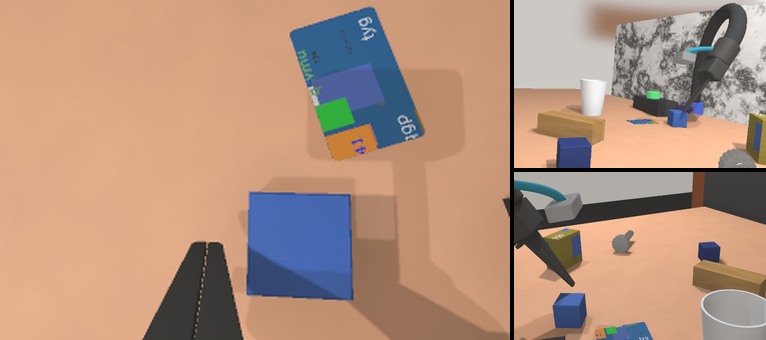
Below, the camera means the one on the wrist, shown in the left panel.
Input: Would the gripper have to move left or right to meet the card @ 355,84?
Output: right
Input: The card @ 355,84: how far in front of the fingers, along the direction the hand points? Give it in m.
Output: 0.087 m
